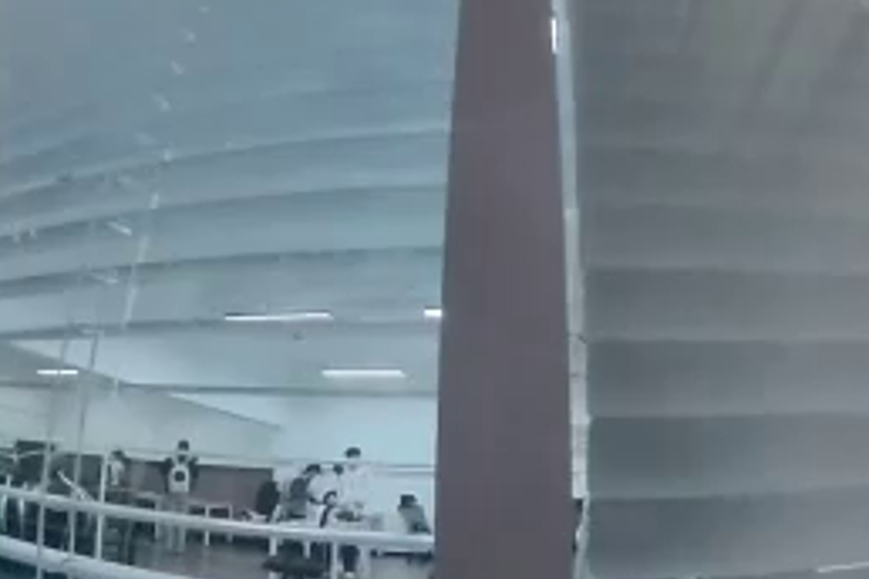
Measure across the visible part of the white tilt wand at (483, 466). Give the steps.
True span ≈ 2.8 cm
Opposite edges: (436, 466), (570, 466)
Span in pixels = 570 - 436 = 134 px
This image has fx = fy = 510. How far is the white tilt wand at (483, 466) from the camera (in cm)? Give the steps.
Depth = focal length × true span / span in pixels = 510 × 2.8 / 134 = 10.7 cm
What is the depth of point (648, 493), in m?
0.14
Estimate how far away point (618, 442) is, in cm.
14.3
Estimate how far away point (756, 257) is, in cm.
15.5
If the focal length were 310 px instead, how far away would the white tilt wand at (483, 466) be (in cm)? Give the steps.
Depth = focal length × true span / span in pixels = 310 × 2.8 / 134 = 6.5 cm
